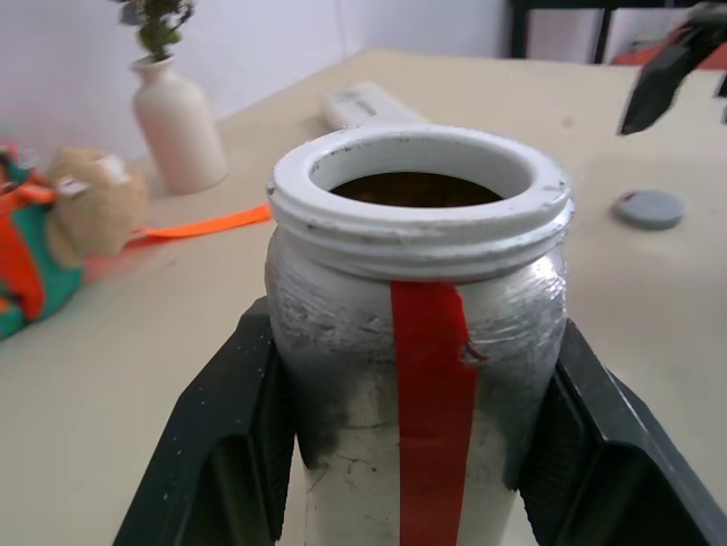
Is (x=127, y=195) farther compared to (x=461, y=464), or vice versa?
(x=127, y=195)

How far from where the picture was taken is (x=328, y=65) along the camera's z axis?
2.673ft

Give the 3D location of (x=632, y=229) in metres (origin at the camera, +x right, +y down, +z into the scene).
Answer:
(0.223, -0.038, 0.370)

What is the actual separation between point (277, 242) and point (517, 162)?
1.45 inches

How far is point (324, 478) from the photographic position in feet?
0.245

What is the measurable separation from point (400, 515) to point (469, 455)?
0.059 feet

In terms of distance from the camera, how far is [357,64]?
873 millimetres

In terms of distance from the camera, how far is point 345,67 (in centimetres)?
86.4

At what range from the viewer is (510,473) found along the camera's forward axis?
7.1 centimetres

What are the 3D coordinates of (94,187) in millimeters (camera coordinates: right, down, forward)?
(-216, -70, 355)

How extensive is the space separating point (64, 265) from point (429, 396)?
39.3cm

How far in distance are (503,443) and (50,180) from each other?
1.314 ft

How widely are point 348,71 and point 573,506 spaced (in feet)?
2.939

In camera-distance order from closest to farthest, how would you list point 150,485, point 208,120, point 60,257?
point 150,485, point 60,257, point 208,120

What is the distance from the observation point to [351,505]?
2.93 inches

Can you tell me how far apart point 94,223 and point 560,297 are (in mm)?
384

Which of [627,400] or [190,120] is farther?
[190,120]

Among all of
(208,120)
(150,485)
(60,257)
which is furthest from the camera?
(208,120)

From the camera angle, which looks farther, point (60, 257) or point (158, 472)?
point (60, 257)

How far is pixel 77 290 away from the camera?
15.96 inches

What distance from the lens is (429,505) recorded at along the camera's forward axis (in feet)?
0.230

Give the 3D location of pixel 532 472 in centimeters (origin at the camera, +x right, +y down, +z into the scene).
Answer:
(2.7, 3.2, 7.2)

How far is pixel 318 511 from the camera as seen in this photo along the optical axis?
8.2 cm
